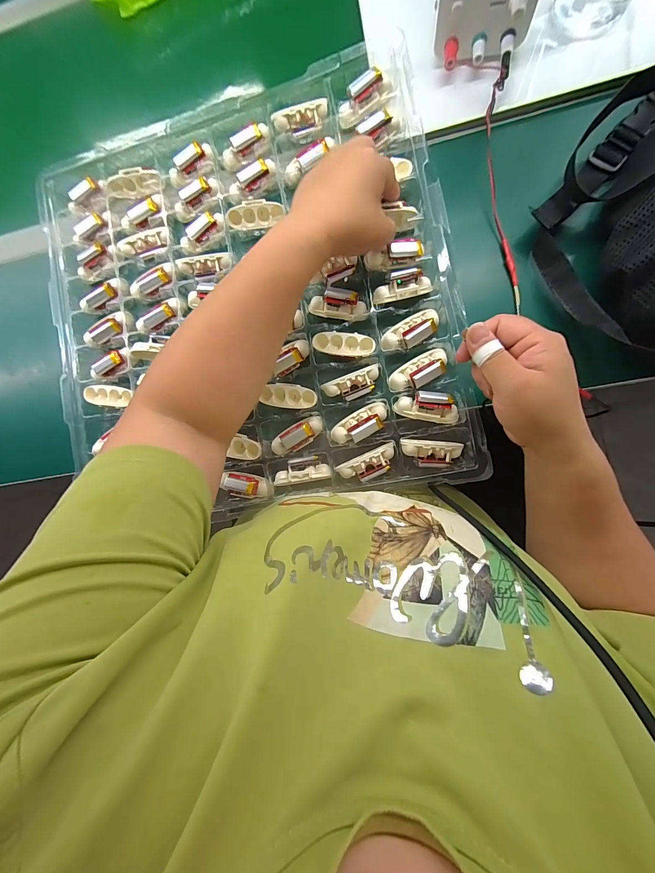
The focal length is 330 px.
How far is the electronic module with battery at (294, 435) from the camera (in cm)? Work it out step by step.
Edges: (272, 451), (323, 421)
Physical size ≈ 6.5 cm
Size in the image = sqrt((323 - 272)^2 + (451 - 421)^2) = 59 px
Distance from the camera = focal length * physical size / size in the image = 330 * 6.5 / 59 = 36.4 cm
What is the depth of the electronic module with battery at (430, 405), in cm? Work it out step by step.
Edges: (393, 403), (458, 410)
Physical size ≈ 6.7 cm
Size in the image = sqrt((458 - 393)^2 + (410 - 403)^2) = 65 px
Distance from the camera = focal length * physical size / size in the image = 330 * 6.7 / 65 = 34.0 cm
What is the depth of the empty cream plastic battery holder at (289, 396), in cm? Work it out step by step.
Edges: (262, 393), (318, 401)
Physical size ≈ 6.2 cm
Size in the image = sqrt((318 - 262)^2 + (401 - 393)^2) = 57 px
Distance from the camera = focal length * physical size / size in the image = 330 * 6.2 / 57 = 35.9 cm
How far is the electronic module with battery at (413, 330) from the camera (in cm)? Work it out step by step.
Edges: (381, 348), (438, 316)
Physical size ≈ 6.8 cm
Size in the image = sqrt((438 - 381)^2 + (348 - 316)^2) = 65 px
Distance from the camera = focal length * physical size / size in the image = 330 * 6.8 / 65 = 34.5 cm
